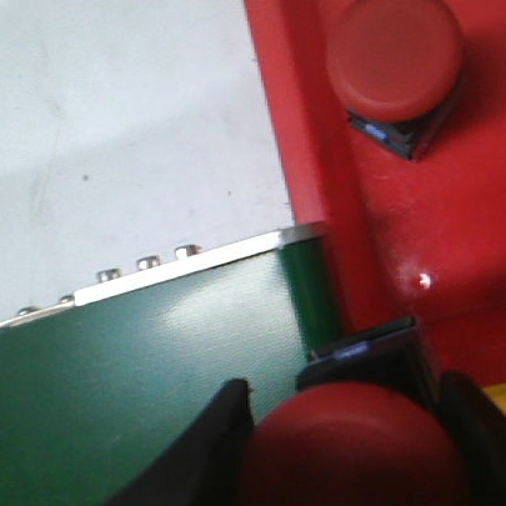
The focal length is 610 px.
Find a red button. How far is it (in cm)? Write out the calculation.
Location: (394, 46)
Opposite edges: (327, 53), (461, 53)
Size in the image = 461 - 327 = 134 px
Real size ≈ 3.8 cm
Distance from the camera = focal length × real size / size in the image = 610 × 3.8 / 134 = 17.3 cm
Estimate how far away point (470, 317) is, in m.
0.237
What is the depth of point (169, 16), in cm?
26.8
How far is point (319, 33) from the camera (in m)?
0.251
